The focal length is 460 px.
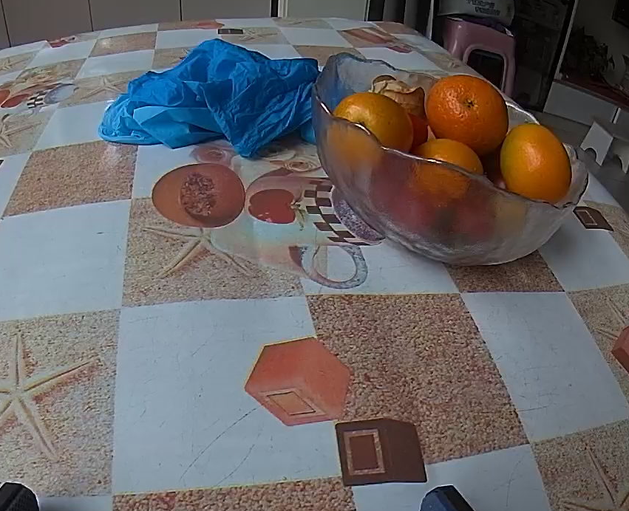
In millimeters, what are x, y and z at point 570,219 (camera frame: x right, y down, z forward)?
(147, -28, 234)

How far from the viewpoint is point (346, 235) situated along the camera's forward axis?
19.1 cm

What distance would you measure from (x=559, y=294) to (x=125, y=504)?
0.193 metres

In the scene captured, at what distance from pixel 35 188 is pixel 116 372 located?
4.95 inches

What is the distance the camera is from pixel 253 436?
0.117 meters

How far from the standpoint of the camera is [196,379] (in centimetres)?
12.8

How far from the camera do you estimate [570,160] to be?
0.186 meters

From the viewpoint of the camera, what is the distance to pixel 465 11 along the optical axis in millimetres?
1367

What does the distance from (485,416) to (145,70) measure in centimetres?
33.8

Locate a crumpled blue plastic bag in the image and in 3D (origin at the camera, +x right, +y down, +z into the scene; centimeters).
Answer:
[216,101], at (-4.6, -8.0, 21.9)

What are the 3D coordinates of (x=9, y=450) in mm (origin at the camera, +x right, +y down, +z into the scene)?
(-85, 52, 99)

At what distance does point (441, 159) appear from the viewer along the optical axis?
0.183m

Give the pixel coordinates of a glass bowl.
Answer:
(452, 223)

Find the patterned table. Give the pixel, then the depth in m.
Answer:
(208,371), 0.131 m

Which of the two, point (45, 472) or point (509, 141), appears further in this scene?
point (509, 141)

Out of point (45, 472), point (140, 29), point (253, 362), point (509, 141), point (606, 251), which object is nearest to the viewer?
point (45, 472)

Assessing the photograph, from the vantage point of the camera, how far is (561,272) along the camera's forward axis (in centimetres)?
20.1

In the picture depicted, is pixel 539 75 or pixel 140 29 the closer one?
pixel 140 29

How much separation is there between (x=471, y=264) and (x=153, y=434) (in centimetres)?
13.5

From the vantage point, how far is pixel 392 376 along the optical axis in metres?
0.140
